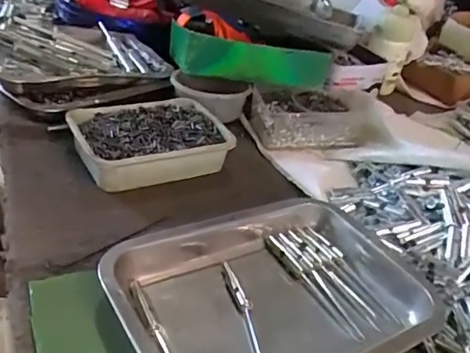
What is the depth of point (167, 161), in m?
0.56
